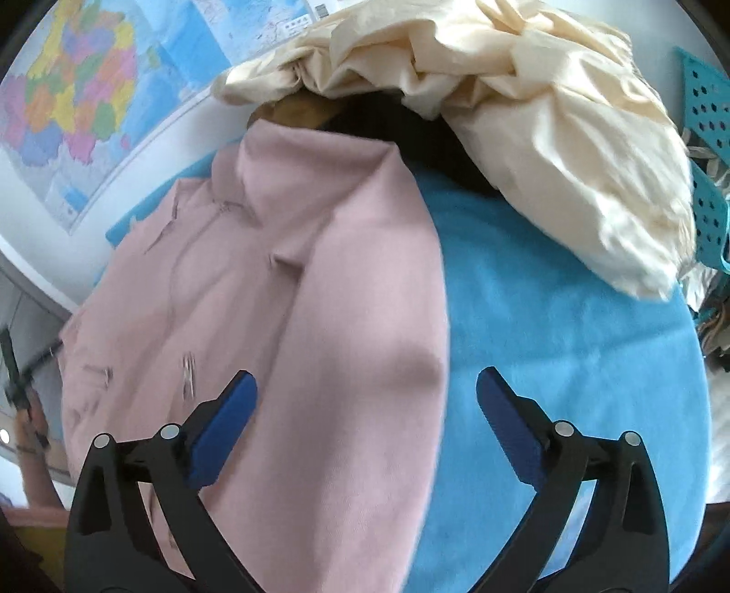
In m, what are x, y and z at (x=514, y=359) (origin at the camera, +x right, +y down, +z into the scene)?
(0.087, 0.036, 0.141)

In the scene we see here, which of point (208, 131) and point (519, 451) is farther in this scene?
point (208, 131)

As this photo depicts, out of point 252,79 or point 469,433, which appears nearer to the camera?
point 469,433

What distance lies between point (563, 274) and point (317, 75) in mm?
233

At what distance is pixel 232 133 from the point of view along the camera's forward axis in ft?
1.162

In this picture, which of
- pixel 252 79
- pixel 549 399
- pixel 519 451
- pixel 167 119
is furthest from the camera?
pixel 167 119

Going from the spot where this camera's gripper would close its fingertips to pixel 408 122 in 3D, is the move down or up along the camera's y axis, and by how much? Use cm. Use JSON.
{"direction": "up", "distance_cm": 17.4}

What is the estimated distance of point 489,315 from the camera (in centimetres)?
15.8

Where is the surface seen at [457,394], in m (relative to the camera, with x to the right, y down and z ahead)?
(0.052, 0.054, 0.142)

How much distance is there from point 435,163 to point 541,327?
149 millimetres

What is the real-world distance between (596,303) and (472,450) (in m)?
0.121

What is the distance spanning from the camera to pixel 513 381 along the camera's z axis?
0.135 metres

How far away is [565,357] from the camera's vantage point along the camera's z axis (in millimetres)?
129

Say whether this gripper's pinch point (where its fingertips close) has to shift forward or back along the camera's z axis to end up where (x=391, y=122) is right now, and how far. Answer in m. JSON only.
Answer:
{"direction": "forward", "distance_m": 0.067}

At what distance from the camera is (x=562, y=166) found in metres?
0.093

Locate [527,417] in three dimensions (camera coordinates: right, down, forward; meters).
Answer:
(0.051, 0.038, 0.070)

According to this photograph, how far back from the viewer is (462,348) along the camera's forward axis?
6.03 inches

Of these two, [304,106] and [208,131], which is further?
[208,131]

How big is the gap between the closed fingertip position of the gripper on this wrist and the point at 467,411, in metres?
0.062

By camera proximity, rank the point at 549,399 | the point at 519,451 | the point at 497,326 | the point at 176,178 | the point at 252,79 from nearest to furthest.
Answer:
the point at 519,451 < the point at 549,399 < the point at 497,326 < the point at 252,79 < the point at 176,178

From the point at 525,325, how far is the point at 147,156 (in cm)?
60.5

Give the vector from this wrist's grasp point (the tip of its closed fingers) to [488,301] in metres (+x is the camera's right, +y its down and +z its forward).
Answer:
(0.077, -0.034, 0.033)

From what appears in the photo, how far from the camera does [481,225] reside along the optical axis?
0.187 metres

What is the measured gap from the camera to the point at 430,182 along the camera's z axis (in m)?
0.216

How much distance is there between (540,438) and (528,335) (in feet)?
0.319

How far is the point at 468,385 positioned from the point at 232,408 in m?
0.119

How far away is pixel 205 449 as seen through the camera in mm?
64
